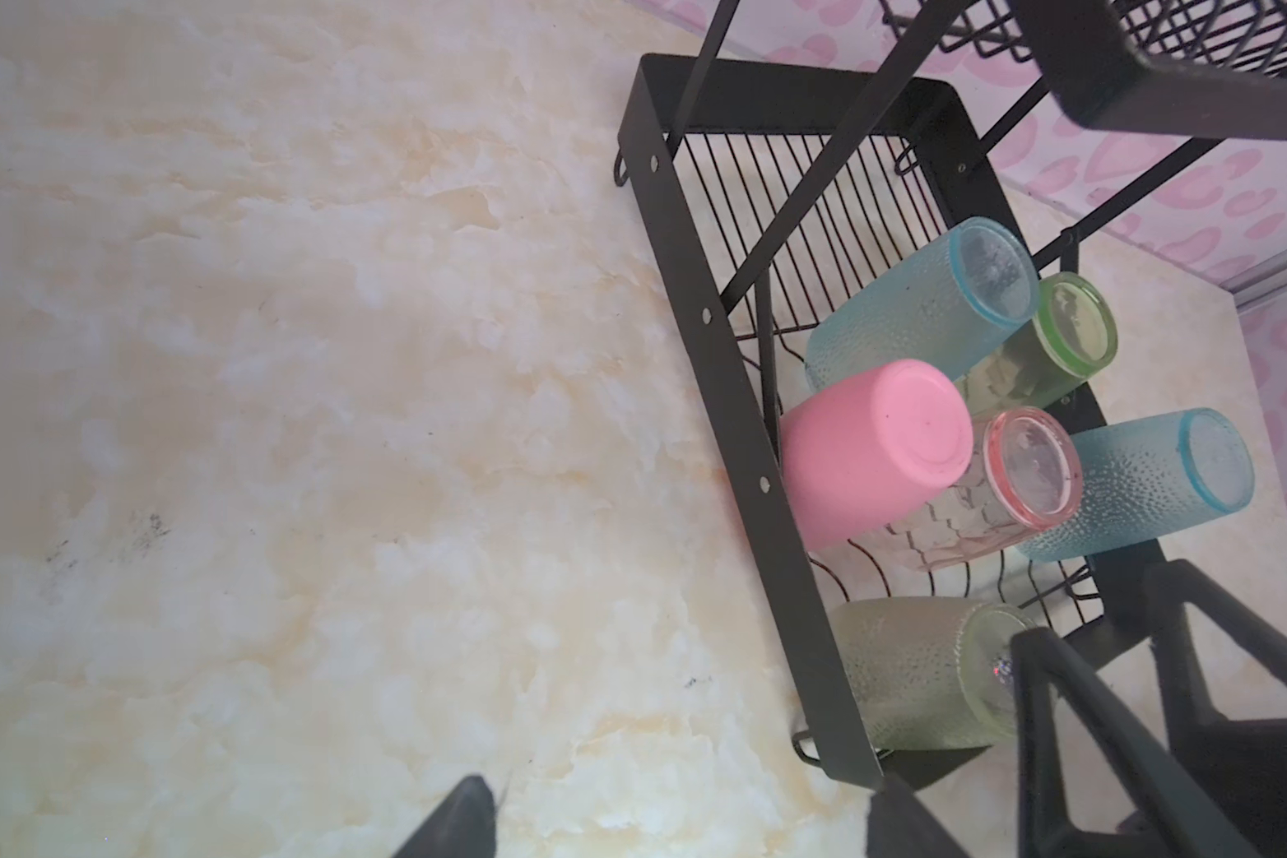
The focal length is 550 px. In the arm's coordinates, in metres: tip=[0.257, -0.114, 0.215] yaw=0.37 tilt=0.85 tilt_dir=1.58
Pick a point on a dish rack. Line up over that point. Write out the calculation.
Dish rack: at (731, 386)
Going straight down, the gripper lands at: (526, 727)
Offset right in the picture: about 0.088 m
Offset up in the picture: about 0.164 m
Picture right, in the arm's axes = (cos(yaw), sin(yaw)) = (cos(0.37), sin(0.37)) = (0.932, 0.362)
Picture up, in the arm's axes = (-sin(yaw), cos(yaw)) = (-0.362, 0.932)
Move = offset right * picture right + offset up * picture up = 0.088 * (0.932, 0.362) + 0.164 * (-0.362, 0.932) = (0.023, 0.185) m
New position = tip + move = (0.257, -0.114) + (0.023, 0.185) = (0.280, 0.071) m
Distance to move = sqrt(0.023^2 + 0.185^2) = 0.186 m
Already lined up (within 0.02 m)? 0.186 >= 0.02, so no
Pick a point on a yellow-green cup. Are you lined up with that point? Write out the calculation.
Yellow-green cup: at (916, 674)
Going straight down, the gripper lands at: (526, 727)
Offset right in the picture: about 0.154 m
Offset up in the picture: about 0.022 m
Picture right, in the arm's axes = (cos(yaw), sin(yaw)) = (cos(0.37), sin(0.37)) = (0.932, 0.362)
Picture up, in the arm's axes = (-sin(yaw), cos(yaw)) = (-0.362, 0.932)
Move = offset right * picture right + offset up * picture up = 0.154 * (0.932, 0.362) + 0.022 * (-0.362, 0.932) = (0.136, 0.076) m
New position = tip + move = (0.257, -0.114) + (0.136, 0.076) = (0.393, -0.038) m
Distance to move = sqrt(0.136^2 + 0.076^2) = 0.156 m
Lined up (within 0.02 m)? 0.156 >= 0.02, so no
